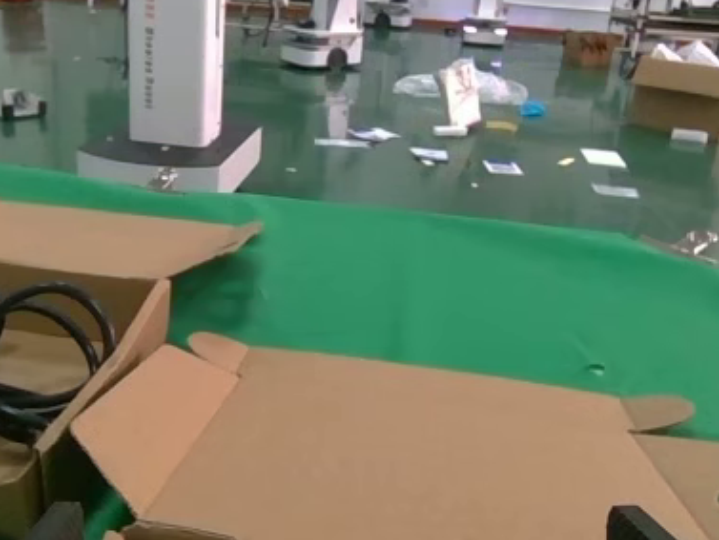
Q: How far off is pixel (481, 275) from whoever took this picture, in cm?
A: Roughly 65 centimetres from the viewpoint.
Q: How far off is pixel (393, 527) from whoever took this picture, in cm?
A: It's about 32 centimetres away.
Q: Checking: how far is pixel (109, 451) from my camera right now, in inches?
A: Roughly 13 inches from the viewpoint.
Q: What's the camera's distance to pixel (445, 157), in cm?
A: The camera is 365 centimetres from pixel (445, 157).
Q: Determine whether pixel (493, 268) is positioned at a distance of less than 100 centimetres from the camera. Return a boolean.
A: true
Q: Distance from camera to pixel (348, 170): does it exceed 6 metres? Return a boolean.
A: false
